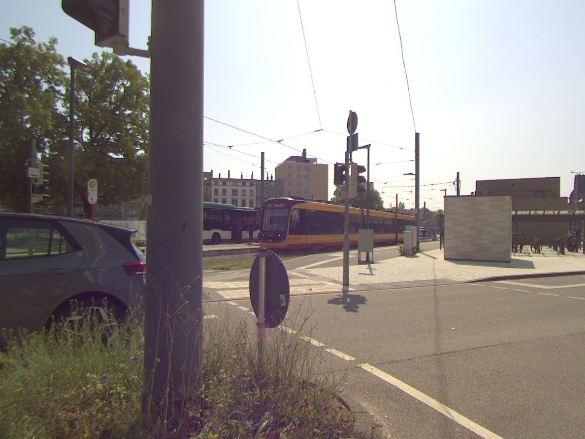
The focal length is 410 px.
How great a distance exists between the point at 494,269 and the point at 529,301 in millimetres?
5591

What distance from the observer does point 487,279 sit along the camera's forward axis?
11.8 metres

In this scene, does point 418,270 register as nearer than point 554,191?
Yes

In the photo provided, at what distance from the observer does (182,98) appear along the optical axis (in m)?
2.43

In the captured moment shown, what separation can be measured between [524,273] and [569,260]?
5646 mm

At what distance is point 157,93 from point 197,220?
0.76 m

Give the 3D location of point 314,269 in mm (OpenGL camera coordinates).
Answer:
(701, -1582, -13355)

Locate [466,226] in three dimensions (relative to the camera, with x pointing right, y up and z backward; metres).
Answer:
(7.93, -0.29, -18.72)

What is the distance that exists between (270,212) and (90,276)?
21.8m

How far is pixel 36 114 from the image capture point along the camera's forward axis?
3749 centimetres

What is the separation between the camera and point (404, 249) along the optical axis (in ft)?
66.9

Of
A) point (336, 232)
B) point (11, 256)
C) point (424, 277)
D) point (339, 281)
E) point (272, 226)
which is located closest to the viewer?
point (11, 256)

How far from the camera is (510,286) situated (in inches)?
405

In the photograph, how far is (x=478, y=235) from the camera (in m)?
18.5

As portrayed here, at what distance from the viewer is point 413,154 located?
25.4 metres

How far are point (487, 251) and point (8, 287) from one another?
18429 mm

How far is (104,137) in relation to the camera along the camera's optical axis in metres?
45.6

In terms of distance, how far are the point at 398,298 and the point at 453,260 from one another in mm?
9299

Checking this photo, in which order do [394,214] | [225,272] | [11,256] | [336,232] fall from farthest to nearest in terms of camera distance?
[394,214]
[336,232]
[225,272]
[11,256]

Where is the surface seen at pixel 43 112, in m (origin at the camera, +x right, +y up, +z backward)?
(-22.78, 9.39, -37.12)

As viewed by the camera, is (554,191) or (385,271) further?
(554,191)

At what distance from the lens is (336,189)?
1085cm

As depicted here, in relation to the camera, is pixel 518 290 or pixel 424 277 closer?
pixel 518 290
